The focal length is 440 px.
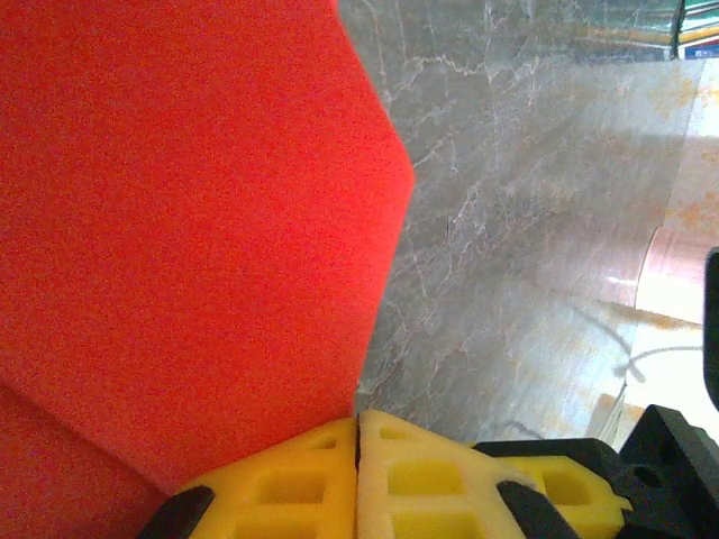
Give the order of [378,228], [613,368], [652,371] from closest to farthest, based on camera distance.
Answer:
[378,228] < [613,368] < [652,371]

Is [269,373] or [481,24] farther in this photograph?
[481,24]

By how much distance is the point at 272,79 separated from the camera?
6.1 cm

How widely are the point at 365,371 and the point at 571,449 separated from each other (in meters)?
0.067

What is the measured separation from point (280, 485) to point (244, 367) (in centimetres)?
1.9

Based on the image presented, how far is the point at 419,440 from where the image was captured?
76 millimetres

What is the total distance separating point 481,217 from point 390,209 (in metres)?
0.047

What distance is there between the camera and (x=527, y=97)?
5.19 inches

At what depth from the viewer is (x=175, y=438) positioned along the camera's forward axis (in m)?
0.060

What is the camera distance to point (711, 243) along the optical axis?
0.433m

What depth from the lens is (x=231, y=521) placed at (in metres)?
0.055

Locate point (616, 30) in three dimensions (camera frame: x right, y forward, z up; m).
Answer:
(0.113, 0.188, 0.103)

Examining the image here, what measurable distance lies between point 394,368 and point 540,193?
9.4 centimetres

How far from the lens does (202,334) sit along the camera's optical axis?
0.200 ft

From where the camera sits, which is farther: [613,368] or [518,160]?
[613,368]

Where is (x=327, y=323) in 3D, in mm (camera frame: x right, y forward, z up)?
(-5, 80, -10)

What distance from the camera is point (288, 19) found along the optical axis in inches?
2.41
